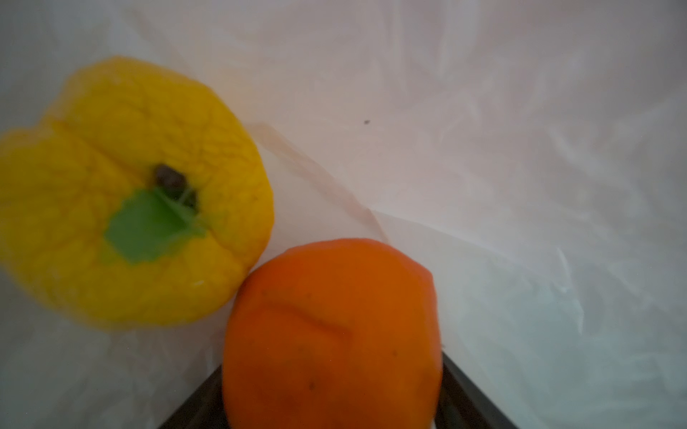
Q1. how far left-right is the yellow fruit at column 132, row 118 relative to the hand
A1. left: 48 mm

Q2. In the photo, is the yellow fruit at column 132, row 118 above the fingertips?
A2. yes

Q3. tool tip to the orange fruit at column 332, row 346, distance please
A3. 37 mm

